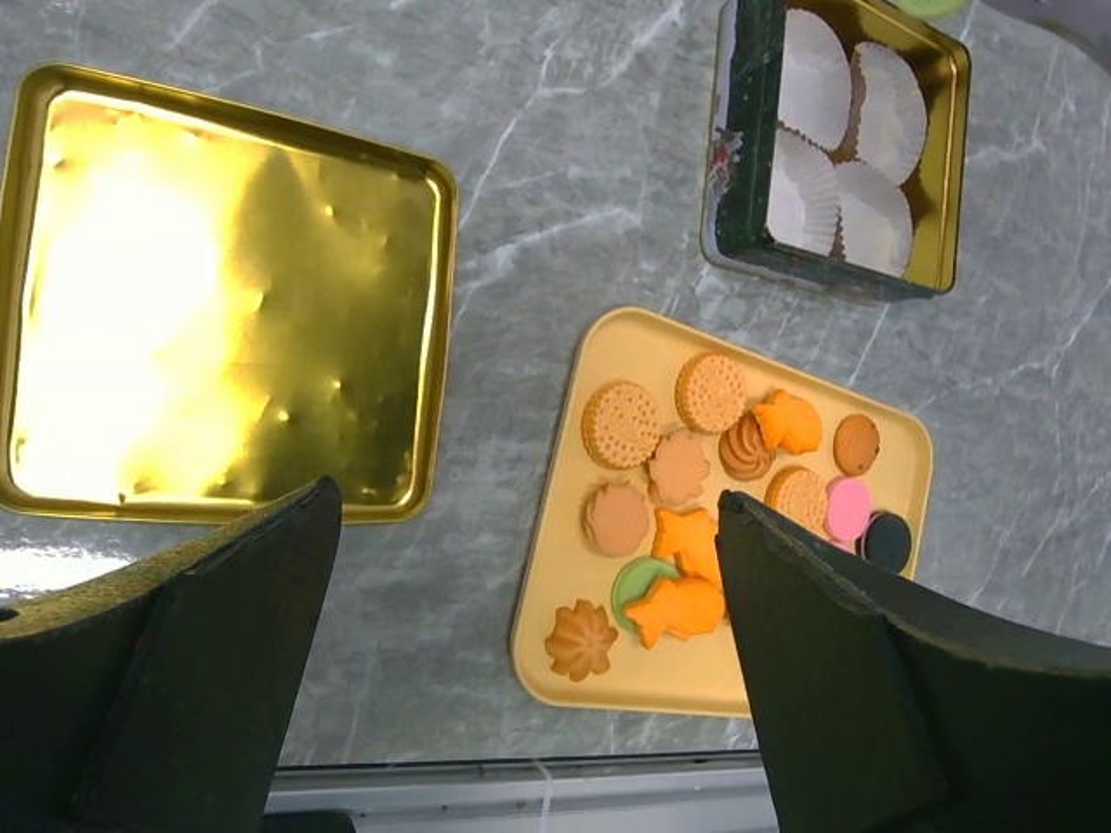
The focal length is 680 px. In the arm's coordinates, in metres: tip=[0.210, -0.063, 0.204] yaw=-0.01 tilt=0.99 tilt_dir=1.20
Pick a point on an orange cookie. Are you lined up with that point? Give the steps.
Orange cookie: pixel (712, 380)
Spot straight below the gripper: (348, 463)
Offset right in the picture ≈ 0.207 m
Offset up in the picture ≈ 0.048 m
Picture right, in the arm's axes = (cos(yaw), sin(yaw)) = (cos(-0.01), sin(-0.01)) = (1.000, -0.010)
Picture up, in the arm's axes = (-sin(yaw), cos(yaw)) = (0.010, 1.000)
Move = offset right × picture right + offset up × picture up = 0.207 × (1.000, -0.010) + 0.048 × (0.010, 1.000) = (0.207, 0.046) m
New position = tip + move = (0.210, -0.063) + (0.207, 0.046) = (0.417, -0.017) m
Length of the move = √(0.207² + 0.046²) = 0.212 m
Lined up (within 0.02 m)? 0.212 ≥ 0.02, so no
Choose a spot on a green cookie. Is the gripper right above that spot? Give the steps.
Green cookie: pixel (643, 571)
Spot straight below the gripper: (348, 463)
Offset right in the picture ≈ 0.164 m
Offset up in the picture ≈ -0.062 m
Picture right, in the arm's axes = (cos(yaw), sin(yaw)) = (cos(-0.01), sin(-0.01)) = (1.000, -0.010)
Picture up, in the arm's axes = (-sin(yaw), cos(yaw)) = (0.010, 1.000)
Move = offset right × picture right + offset up × picture up = 0.164 × (1.000, -0.010) + (-0.062) × (0.010, 1.000) = (0.163, -0.064) m
New position = tip + move = (0.210, -0.063) + (0.163, -0.064) = (0.373, -0.127) m
Length of the move = √(0.163² + (-0.064)²) = 0.175 m
Lined up (within 0.02 m)? 0.175 ≥ 0.02, so no
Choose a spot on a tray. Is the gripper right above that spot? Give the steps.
Tray: pixel (226, 278)
Spot straight below the gripper: (348, 463)
Offset right in the picture ≈ -0.055 m
Offset up in the picture ≈ 0.081 m
Picture right, in the arm's axes = (cos(yaw), sin(yaw)) = (cos(-0.01), sin(-0.01)) = (1.000, -0.010)
Picture up, in the arm's axes = (-sin(yaw), cos(yaw)) = (0.010, 1.000)
Move = offset right × picture right + offset up × picture up = -0.055 × (1.000, -0.010) + 0.081 × (0.010, 1.000) = (-0.054, 0.082) m
New position = tip + move = (0.210, -0.063) + (-0.054, 0.082) = (0.156, 0.019) m
Length of the move = √((-0.054)² + 0.082²) = 0.098 m
Lined up (within 0.02 m)? 0.098 ≥ 0.02, so no
